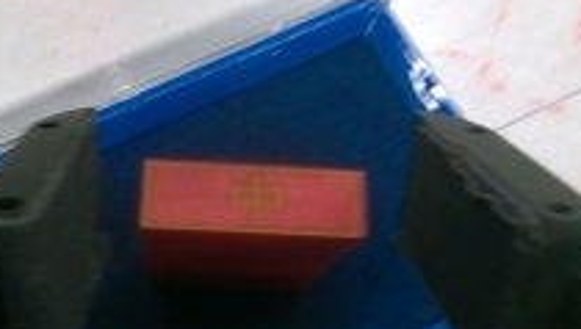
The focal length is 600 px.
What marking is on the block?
It has a yellowish symbol like a box with a vertical line through it.
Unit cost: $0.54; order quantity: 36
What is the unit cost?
The unit cost is $0.54.
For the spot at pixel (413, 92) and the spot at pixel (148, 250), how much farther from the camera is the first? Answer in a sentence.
The spot at pixel (413, 92) sits 5.5 cm further back.
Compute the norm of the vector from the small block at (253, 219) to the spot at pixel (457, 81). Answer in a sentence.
It's about 9.8 cm.
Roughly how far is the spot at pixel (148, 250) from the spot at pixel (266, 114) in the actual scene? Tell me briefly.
Close to 5.6 cm.
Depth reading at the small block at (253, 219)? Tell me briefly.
9.1 cm from the camera.
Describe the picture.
A red block with yellowish edges sits in a blue tray between two dark gripper jaws, with a pale, reddish-marked surface beyond.
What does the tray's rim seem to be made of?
It seems to be made of shiny plastic.
